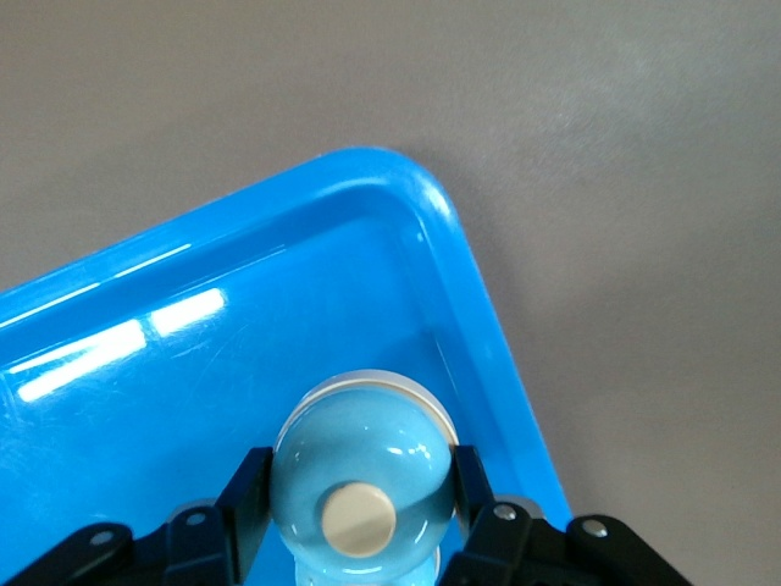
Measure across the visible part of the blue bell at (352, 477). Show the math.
True span ≈ 5.2 cm
Edge pixels: (271, 477), (452, 477)
Span in pixels = 452 - 271 = 181 px
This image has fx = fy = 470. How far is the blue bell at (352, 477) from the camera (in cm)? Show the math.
Distance from the camera = focal length * true span / span in pixels = 470 * 5.2 / 181 = 13.5 cm
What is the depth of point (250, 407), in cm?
21.2
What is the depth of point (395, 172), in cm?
17.0
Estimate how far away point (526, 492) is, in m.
0.182
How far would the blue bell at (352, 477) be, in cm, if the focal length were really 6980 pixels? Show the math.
Distance from the camera = focal length * true span / span in pixels = 6980 * 5.2 / 181 = 200.5 cm
